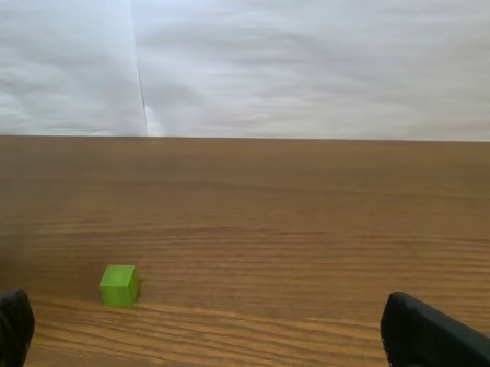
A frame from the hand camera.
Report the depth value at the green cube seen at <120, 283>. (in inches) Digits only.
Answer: 12.7
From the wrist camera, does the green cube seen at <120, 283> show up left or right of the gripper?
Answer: left
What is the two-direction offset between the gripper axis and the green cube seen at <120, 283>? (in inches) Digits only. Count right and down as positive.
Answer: [-3.1, 5.7]
